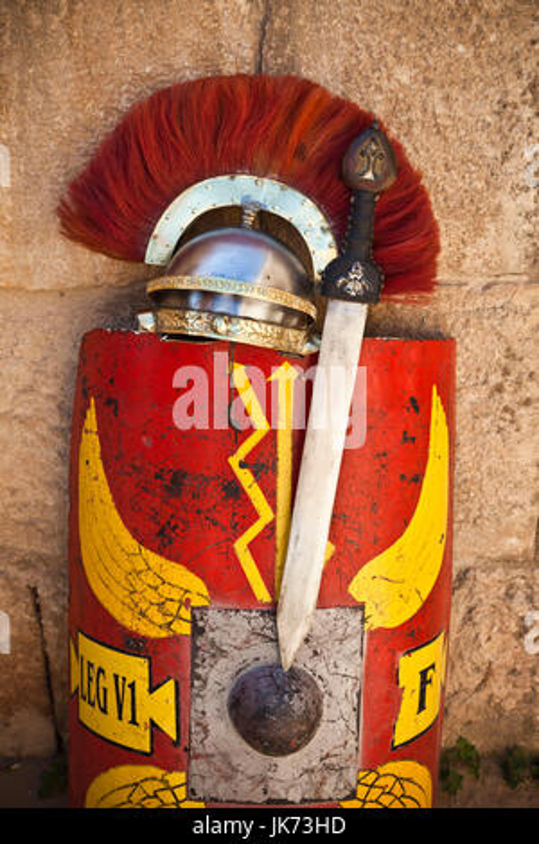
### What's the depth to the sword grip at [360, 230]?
112.0 cm

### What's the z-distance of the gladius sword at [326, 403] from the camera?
109.3 cm

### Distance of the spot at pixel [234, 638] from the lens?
111.3 cm

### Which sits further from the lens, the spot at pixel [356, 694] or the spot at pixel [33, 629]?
the spot at pixel [33, 629]

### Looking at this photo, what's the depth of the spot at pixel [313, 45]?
123.7 cm

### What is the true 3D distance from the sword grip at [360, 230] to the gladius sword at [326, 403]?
21.8 cm

